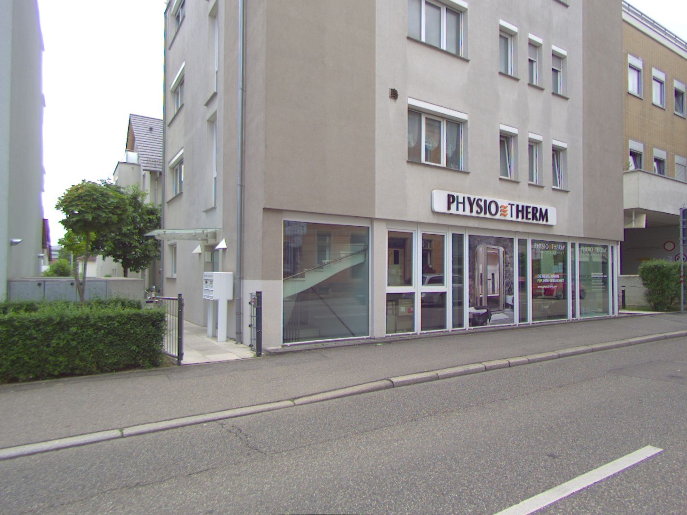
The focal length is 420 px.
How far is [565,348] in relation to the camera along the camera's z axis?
862 cm

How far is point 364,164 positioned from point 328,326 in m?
4.20

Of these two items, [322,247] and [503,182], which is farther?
[503,182]

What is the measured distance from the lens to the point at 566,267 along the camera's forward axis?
13.7 m

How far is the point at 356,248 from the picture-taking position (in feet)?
30.5

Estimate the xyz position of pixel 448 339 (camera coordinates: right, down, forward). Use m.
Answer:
(2.18, 1.63, 8.87)

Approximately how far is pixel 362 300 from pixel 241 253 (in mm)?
2833

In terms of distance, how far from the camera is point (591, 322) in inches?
467

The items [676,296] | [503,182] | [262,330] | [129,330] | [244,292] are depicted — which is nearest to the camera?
[129,330]

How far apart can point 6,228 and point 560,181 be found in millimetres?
15137

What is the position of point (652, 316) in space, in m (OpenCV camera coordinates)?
(9.57, 1.78, 13.58)

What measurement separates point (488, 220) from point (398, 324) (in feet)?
12.4

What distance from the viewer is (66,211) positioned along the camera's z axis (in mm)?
6909

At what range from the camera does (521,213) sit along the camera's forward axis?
11941 mm

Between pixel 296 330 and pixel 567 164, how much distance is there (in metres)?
9.75

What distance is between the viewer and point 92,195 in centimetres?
708

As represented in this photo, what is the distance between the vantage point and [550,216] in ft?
41.7

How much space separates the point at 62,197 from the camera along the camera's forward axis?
6931 mm

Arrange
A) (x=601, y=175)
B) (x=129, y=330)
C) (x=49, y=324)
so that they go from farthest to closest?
(x=601, y=175) → (x=129, y=330) → (x=49, y=324)

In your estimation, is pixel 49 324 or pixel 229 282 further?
pixel 229 282

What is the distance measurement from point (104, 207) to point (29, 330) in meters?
2.51

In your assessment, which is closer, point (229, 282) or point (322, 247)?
point (229, 282)

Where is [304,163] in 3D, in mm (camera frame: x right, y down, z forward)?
(-761, -1747, 8197)
